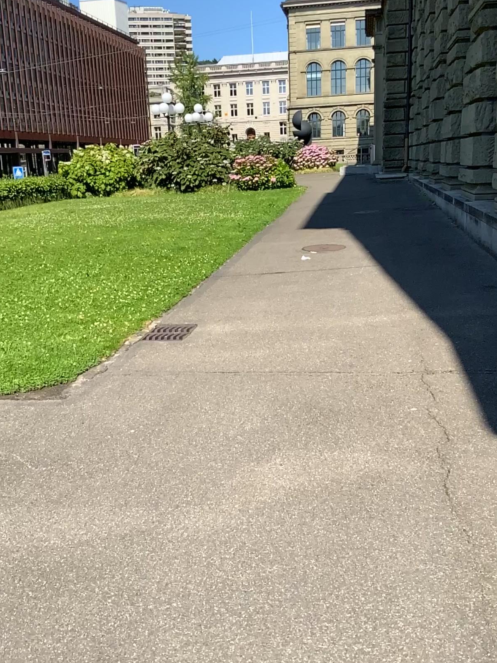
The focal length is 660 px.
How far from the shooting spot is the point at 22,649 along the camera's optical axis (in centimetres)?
213

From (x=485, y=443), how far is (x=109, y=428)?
2023mm

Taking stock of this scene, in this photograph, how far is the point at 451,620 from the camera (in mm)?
2124

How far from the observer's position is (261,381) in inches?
172

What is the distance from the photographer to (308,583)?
7.68 feet

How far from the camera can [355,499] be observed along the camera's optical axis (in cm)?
287

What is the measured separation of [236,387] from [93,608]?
2.13 m

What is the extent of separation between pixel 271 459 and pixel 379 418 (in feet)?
2.43

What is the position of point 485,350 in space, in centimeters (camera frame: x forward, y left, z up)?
(464, -165, -13)

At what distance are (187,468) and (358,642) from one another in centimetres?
138

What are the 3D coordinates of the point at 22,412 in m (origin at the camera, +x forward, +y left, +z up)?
(4.12, 1.41, -0.50)

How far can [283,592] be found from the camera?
230cm

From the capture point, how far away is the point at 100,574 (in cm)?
247

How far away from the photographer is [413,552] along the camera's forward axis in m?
2.48

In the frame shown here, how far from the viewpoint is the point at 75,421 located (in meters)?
3.91

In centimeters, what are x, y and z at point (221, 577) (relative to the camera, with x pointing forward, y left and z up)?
(241, 10, -88)

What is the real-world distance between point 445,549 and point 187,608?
0.97 m
